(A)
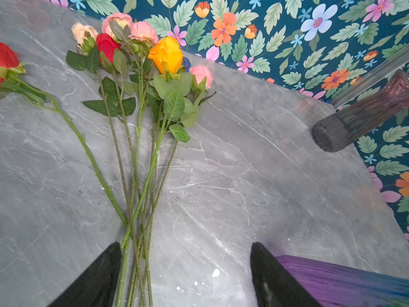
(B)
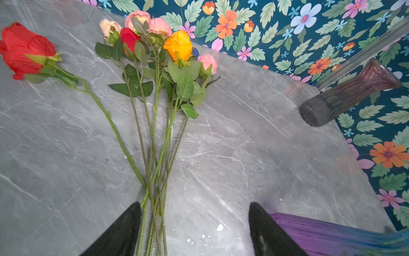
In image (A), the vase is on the right.
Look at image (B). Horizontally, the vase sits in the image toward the right.
